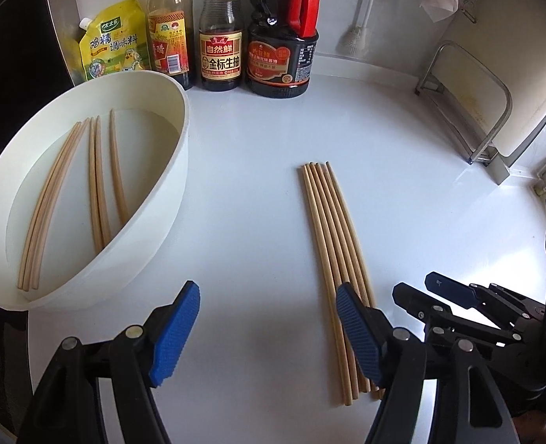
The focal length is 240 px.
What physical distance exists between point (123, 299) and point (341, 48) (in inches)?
19.79

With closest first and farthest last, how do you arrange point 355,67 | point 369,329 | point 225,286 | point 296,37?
1. point 369,329
2. point 225,286
3. point 296,37
4. point 355,67

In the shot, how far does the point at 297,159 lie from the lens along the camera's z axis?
0.270m

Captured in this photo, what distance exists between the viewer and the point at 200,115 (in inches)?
11.64

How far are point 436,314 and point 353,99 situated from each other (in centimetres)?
36.0

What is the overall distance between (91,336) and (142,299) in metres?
0.066

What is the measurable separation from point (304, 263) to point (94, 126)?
1.040 feet

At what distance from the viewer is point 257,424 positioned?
0.457 feet

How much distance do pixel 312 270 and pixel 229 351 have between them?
99 millimetres

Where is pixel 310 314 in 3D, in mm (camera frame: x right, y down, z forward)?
(31, 77, 189)

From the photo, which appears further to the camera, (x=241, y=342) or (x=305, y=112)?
(x=305, y=112)

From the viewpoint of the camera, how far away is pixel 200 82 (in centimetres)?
34.1

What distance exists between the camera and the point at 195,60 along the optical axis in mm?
299

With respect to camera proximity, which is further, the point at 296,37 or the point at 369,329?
the point at 296,37

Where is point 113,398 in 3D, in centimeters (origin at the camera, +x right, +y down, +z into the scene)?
(-13.4, 14.9, 12.8)

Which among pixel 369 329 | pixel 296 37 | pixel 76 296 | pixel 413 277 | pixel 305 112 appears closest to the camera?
pixel 369 329

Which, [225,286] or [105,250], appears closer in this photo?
[105,250]

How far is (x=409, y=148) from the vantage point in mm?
313

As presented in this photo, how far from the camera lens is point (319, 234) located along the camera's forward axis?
221 millimetres

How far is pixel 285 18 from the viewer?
9.08 inches

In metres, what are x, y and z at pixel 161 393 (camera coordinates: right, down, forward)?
(-0.088, 0.137, 0.141)

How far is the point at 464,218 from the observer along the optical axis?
26.3 centimetres

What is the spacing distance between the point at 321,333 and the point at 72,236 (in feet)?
0.799
